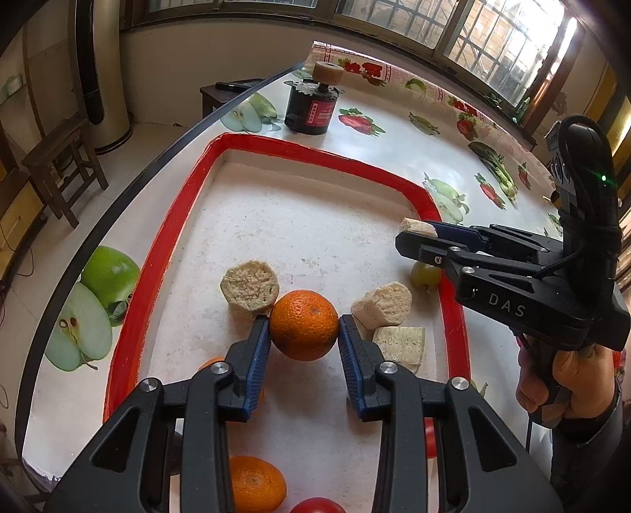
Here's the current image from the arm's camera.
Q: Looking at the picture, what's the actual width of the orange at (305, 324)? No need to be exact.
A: about 3 centimeters
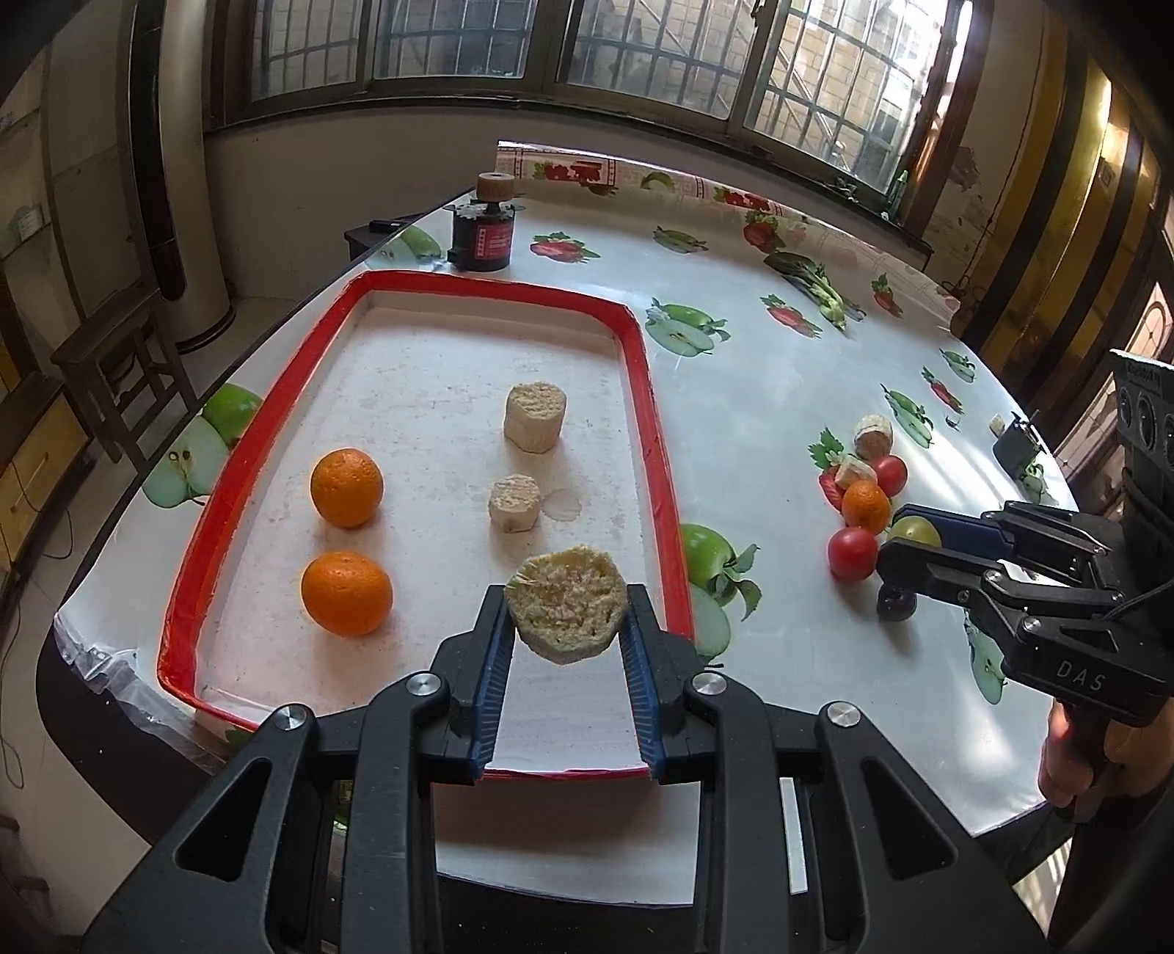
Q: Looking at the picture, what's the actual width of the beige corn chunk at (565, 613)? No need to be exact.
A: about 3 centimeters
